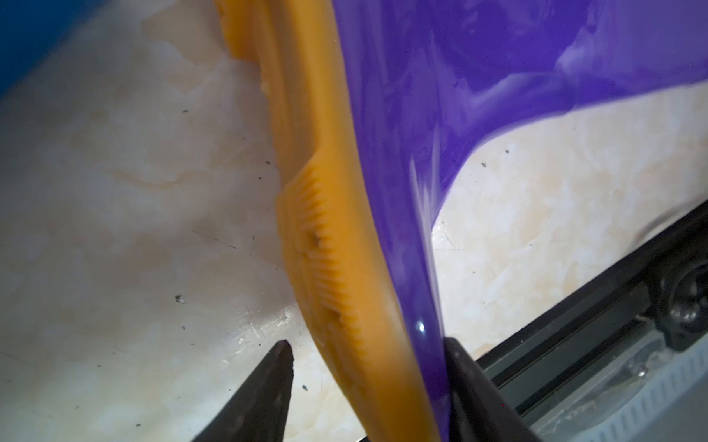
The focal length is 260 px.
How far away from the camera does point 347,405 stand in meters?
0.152

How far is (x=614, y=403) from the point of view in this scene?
196 mm

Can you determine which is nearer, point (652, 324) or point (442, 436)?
point (442, 436)

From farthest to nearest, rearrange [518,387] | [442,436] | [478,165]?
[518,387] → [478,165] → [442,436]

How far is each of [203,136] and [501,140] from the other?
15.7cm

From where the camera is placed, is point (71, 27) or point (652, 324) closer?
point (71, 27)

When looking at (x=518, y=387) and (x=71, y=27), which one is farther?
(x=518, y=387)

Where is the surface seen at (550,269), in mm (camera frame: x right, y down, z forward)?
(130, 29, 171)

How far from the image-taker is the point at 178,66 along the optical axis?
4.39 inches

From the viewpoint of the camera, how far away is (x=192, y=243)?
0.403 ft

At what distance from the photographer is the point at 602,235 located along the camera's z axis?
0.176 meters

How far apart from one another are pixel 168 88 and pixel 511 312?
0.719ft

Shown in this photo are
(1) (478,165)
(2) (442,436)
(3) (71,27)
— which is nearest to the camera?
(2) (442,436)

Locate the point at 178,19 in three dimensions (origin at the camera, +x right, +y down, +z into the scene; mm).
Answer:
(-74, -80, 109)

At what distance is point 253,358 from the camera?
13.7 centimetres

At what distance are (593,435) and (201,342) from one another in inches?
10.95

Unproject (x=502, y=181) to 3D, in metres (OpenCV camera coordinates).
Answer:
(0.089, -0.022, 0.153)

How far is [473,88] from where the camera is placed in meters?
0.139

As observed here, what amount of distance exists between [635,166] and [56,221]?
326mm

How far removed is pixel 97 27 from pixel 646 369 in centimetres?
38.3

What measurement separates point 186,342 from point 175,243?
0.149 feet

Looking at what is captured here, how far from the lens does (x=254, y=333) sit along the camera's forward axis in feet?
0.443

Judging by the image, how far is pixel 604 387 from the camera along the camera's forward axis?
0.629 ft
